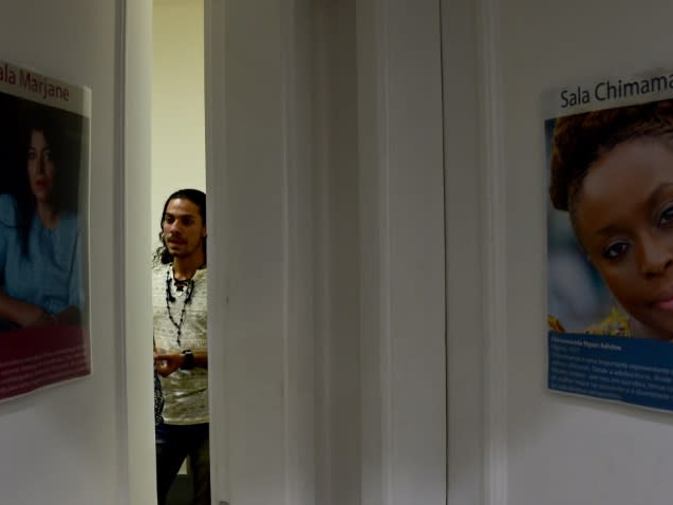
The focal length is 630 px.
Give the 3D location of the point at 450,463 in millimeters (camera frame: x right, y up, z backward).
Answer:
(203, -375, -1122)

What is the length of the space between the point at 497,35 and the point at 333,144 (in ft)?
1.24

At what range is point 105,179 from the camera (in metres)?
1.12

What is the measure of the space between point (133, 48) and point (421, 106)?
557 mm

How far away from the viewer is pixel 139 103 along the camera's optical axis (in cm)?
123

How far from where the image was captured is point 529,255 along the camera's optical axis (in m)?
1.00

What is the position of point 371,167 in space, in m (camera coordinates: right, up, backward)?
(0.06, 0.15, -1.13)

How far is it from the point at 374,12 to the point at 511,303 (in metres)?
0.56

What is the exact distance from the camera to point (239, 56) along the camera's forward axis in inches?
49.1

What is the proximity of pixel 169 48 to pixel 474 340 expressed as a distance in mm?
2495

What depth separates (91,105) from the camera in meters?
1.08

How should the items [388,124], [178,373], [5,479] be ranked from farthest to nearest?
[178,373] > [388,124] > [5,479]

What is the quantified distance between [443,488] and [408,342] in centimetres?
27

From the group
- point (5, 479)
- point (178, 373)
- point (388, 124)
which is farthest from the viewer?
point (178, 373)

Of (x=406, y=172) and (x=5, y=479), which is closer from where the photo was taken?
(x=5, y=479)

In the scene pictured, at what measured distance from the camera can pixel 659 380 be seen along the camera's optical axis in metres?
0.85

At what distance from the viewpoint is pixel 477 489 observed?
1080mm

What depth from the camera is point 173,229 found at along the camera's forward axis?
2561 millimetres

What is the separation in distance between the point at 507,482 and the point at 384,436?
0.71ft

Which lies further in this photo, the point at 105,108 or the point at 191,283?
the point at 191,283

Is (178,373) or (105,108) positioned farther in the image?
(178,373)

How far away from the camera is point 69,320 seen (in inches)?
40.4

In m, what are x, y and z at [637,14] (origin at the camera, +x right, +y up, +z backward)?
(0.42, 0.33, -0.87)
